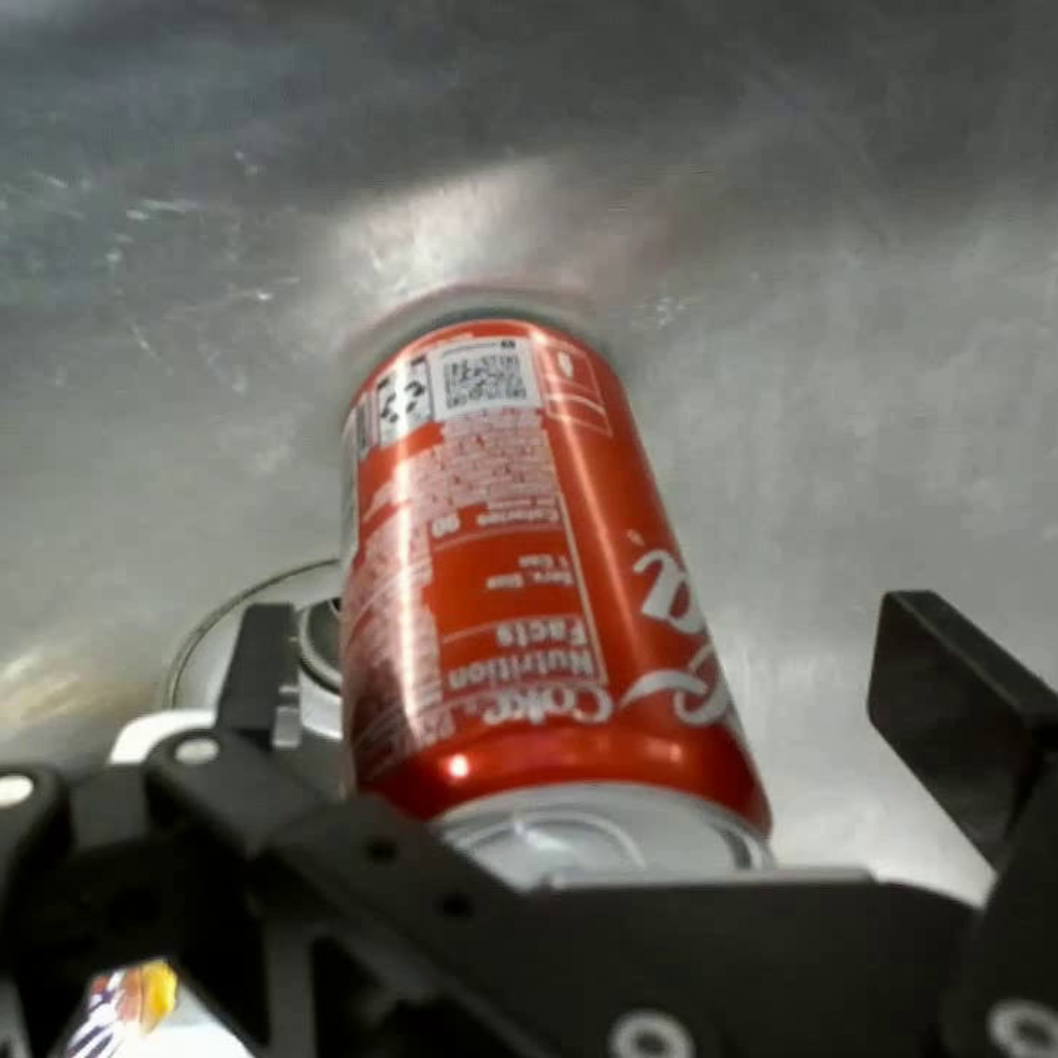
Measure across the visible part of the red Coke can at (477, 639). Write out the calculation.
Physical size: about 5.2 cm
Edges: (341, 687), (685, 567)
Size in pixels = sqrt((685 - 341)^2 + (687 - 567)^2) = 364 px
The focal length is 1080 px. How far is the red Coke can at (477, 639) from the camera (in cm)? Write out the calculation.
Depth = focal length * physical size / size in pixels = 1080 * 5.2 / 364 = 15.4 cm
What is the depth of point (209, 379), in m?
0.191
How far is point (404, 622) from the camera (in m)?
0.147
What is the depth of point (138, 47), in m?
0.151
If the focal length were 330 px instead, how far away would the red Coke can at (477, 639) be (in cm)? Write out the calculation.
Depth = focal length * physical size / size in pixels = 330 * 5.2 / 364 = 4.7 cm
